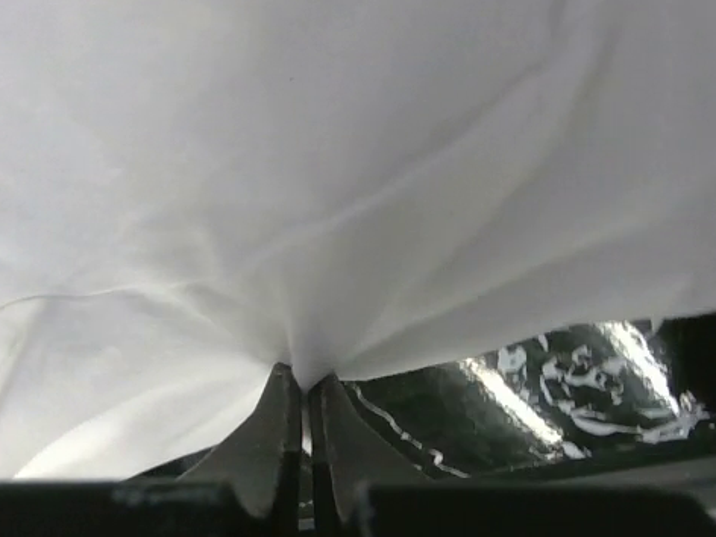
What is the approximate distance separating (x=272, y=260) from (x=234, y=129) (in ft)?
0.122

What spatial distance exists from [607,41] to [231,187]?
0.292 feet

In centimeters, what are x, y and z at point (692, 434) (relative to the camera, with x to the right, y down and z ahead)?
(9.9, 4.9, 18.0)

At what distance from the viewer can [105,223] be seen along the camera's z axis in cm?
17.1

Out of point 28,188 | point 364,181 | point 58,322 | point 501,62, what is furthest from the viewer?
point 58,322

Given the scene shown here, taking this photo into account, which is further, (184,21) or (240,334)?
(240,334)

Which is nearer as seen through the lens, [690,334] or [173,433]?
[690,334]

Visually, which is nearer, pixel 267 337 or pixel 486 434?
pixel 267 337

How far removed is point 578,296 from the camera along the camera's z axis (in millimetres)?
151

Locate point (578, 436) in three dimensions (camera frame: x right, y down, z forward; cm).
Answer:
(7.1, 5.4, 19.3)

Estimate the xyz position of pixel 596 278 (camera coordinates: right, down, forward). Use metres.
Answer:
(0.057, 0.003, 0.147)

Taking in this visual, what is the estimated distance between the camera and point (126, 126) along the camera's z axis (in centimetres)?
14.9

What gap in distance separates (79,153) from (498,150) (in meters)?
0.109

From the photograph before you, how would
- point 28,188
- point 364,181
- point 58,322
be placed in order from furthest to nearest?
1. point 58,322
2. point 28,188
3. point 364,181

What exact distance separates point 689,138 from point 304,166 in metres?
0.080

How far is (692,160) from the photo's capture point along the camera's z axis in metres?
0.122

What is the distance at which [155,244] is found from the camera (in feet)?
0.559

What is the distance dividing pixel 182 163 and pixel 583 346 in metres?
0.118

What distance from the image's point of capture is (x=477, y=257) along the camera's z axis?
0.148 metres

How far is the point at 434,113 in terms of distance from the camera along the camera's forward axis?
12.9 centimetres

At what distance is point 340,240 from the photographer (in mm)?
152

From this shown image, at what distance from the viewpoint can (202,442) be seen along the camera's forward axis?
0.666 ft

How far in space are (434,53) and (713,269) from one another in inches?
3.11
